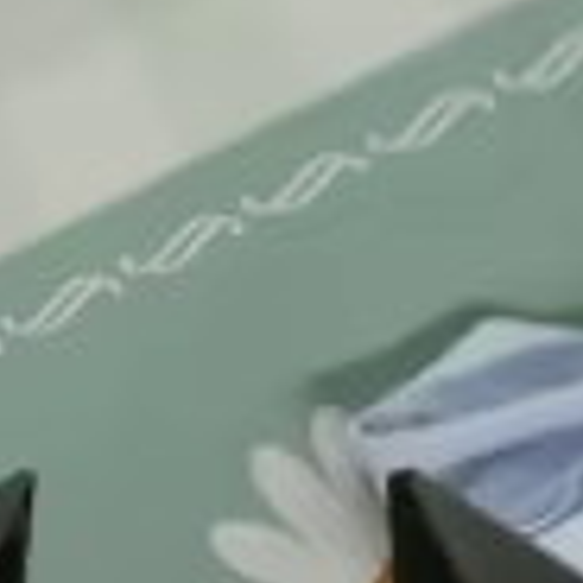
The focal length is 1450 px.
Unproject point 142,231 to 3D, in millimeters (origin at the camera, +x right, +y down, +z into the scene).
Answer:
(-39, -16, 382)

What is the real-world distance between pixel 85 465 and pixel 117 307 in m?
0.043

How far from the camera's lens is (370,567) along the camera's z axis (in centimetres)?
37.6

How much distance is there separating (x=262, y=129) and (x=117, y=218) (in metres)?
0.045

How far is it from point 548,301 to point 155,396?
10.4 cm

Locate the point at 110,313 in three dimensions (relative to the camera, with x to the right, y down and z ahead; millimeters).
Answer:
(-48, 6, 382)

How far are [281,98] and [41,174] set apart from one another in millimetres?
68

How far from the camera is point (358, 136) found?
0.380 m

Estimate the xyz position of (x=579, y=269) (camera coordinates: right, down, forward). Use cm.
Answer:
(7.3, -0.6, 37.5)

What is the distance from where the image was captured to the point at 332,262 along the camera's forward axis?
14.89 inches

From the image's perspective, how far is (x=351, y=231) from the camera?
0.378m

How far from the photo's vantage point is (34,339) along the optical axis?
38.4 cm

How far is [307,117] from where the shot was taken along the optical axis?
381 mm

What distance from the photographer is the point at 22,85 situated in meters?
0.387

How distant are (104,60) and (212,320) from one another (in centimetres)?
7.6

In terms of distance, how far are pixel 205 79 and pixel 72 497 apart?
116 mm

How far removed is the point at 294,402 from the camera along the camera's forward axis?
0.378 metres

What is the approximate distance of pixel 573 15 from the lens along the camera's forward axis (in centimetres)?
37.8
